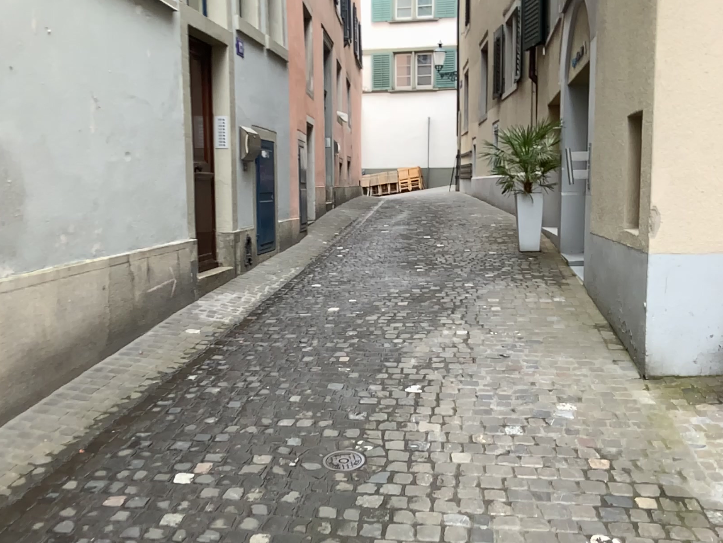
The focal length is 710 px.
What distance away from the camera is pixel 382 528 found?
2.60 meters

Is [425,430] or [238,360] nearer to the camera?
[425,430]

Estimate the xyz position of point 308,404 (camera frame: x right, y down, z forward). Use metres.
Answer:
(-0.28, 0.71, 3.79)

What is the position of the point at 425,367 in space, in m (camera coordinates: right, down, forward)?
(0.39, 0.58, 4.31)

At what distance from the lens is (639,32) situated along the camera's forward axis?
4.04 meters

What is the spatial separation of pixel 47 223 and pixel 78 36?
1124 mm

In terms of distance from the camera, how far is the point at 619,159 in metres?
4.62

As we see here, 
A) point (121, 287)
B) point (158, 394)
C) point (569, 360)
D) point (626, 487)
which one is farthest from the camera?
point (121, 287)

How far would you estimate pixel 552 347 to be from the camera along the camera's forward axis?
4617mm

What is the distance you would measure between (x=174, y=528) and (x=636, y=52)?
353cm

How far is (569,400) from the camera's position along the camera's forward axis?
3735mm

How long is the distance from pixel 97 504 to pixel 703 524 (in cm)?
228

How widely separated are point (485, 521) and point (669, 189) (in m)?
2.31

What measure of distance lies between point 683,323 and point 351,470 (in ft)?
7.18

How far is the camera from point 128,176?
4.66m

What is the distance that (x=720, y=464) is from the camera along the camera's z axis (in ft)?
9.84

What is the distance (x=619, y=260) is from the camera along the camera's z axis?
4.53 metres

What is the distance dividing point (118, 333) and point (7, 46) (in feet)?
6.33

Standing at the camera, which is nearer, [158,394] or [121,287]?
[158,394]

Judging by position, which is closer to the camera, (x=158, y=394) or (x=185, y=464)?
(x=185, y=464)

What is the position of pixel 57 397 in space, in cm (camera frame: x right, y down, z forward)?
(-164, 68, 384)

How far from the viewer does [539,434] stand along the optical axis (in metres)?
3.35

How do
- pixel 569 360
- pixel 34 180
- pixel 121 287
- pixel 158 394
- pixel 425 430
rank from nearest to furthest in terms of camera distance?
pixel 425 430 → pixel 34 180 → pixel 158 394 → pixel 569 360 → pixel 121 287
